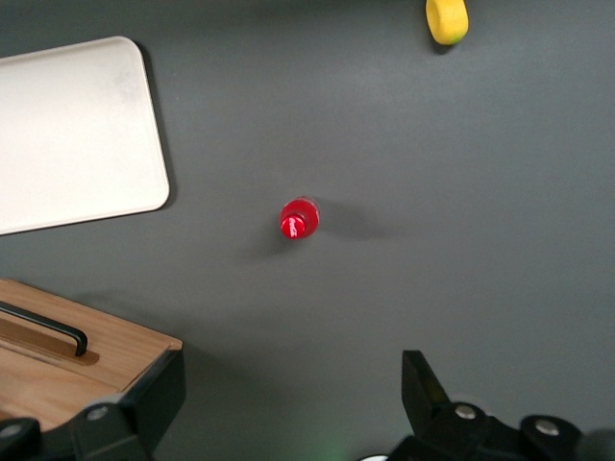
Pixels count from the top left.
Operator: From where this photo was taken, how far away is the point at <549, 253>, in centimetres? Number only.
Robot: 59.6
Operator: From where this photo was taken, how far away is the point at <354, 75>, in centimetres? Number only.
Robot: 57.1
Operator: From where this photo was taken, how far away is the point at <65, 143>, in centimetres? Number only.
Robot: 60.1
